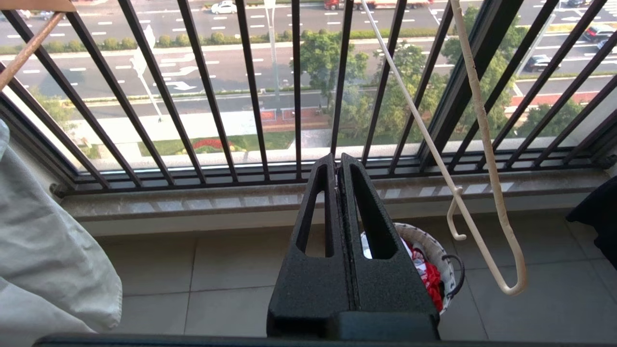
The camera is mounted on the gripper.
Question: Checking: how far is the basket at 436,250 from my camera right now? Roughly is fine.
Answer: ~1.14 meters

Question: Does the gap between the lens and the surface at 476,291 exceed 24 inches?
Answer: yes

